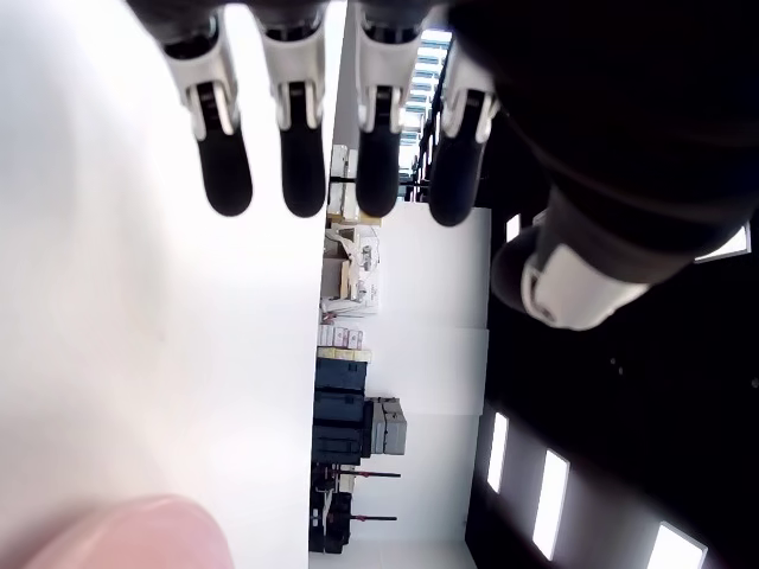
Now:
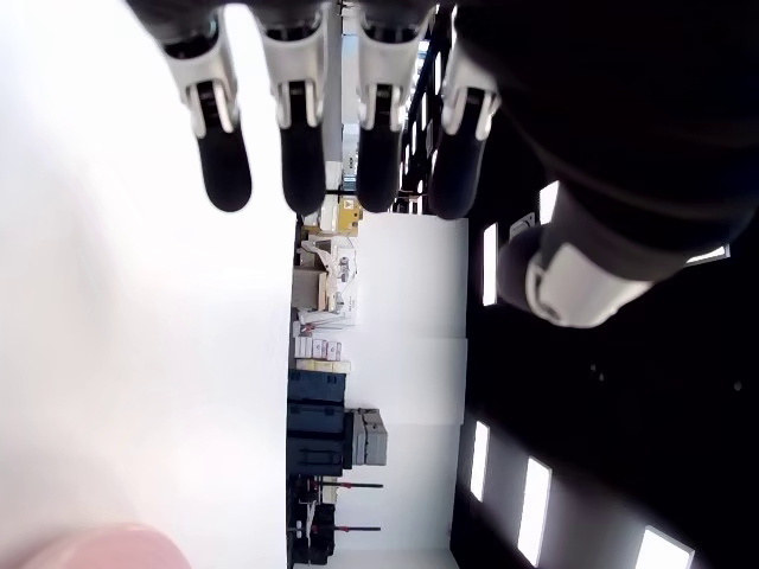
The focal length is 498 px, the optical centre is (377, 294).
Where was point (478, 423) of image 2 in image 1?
[497, 415]
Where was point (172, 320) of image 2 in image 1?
[210, 289]
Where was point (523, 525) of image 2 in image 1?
[539, 518]
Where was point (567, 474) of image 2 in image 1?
[585, 468]
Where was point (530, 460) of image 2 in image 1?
[548, 453]
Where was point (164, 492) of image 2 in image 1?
[195, 469]
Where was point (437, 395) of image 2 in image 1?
[456, 385]
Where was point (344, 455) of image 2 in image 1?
[363, 444]
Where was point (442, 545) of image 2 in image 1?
[458, 537]
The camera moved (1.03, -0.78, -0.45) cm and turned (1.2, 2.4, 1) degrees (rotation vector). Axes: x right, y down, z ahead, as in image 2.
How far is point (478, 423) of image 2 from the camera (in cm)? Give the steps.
Same point in image 1: (497, 415)
Lens distortion: small
With the camera's turn undone = (497, 415) rotated by (-1.2, -2.4, -1) degrees = (478, 423)
Shift in x = 478 - 478 = 0 px, too small to triangulate
Depth by eye ≈ 395.6 cm
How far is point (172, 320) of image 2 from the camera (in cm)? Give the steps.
Same point in image 1: (210, 289)
Lens distortion: too large to triangulate
Depth by eye ≈ 19.7 cm
